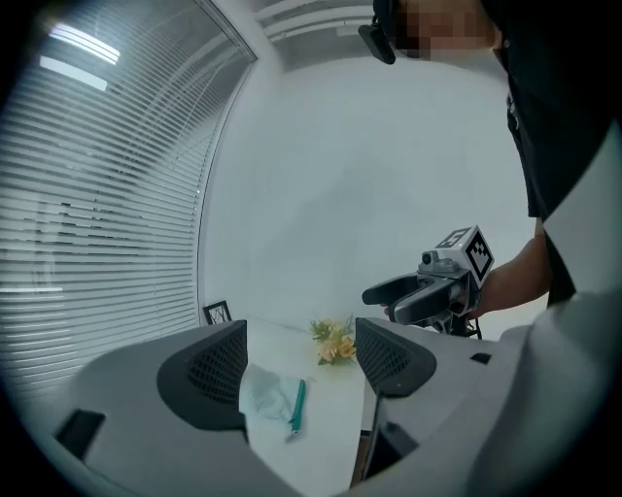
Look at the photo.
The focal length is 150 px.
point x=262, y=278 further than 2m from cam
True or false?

false

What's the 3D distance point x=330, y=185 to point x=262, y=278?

0.564m

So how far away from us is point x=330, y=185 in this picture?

0.632m

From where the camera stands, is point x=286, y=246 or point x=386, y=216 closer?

point x=386, y=216

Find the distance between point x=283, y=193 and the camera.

0.705m

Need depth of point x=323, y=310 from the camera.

0.626m

